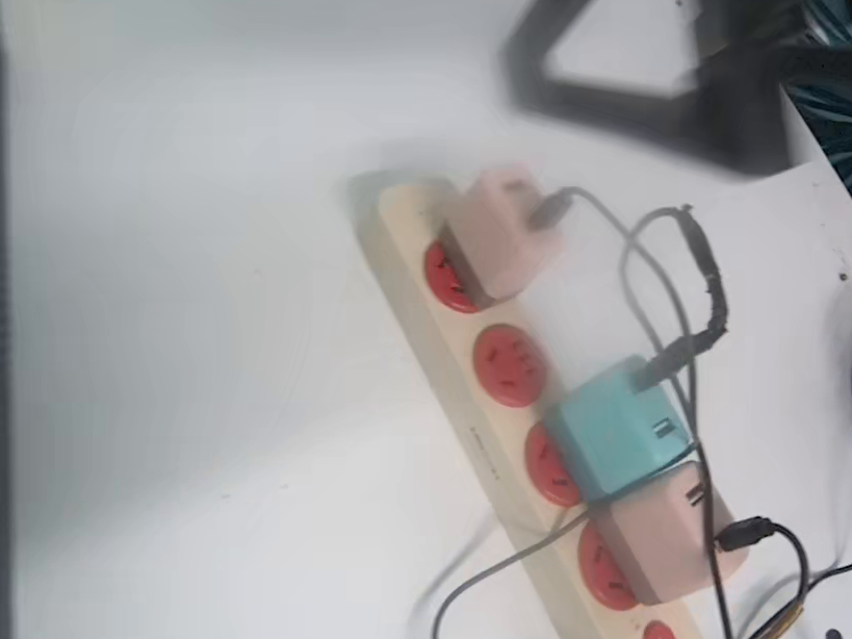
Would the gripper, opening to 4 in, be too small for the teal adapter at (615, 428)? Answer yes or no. No
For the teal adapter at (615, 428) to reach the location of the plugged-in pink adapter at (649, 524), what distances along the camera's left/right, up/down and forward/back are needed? Right by 0.5 in, down by 1.3 in, back by 0.1 in
